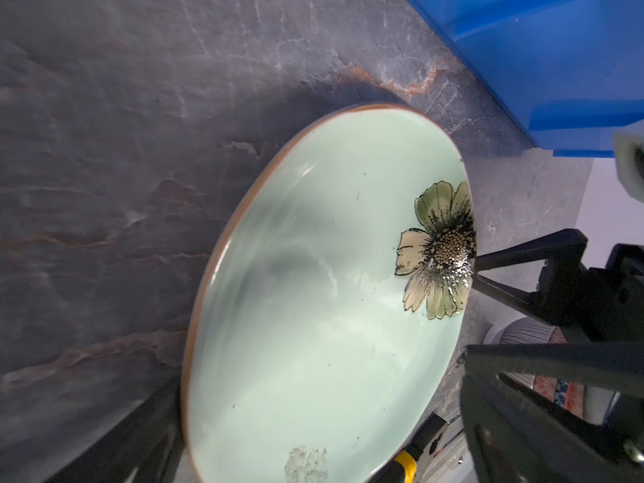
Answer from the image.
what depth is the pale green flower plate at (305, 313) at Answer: 131 mm
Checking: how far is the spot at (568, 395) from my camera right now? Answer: 240 mm
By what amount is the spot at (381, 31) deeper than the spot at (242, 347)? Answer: 24 mm
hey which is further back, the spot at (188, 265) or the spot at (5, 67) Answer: the spot at (188, 265)
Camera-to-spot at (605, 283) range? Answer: 169 mm
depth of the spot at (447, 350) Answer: 214 mm
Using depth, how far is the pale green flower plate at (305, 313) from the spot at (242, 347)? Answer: 33 mm
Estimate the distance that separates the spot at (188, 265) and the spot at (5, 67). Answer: 65 mm
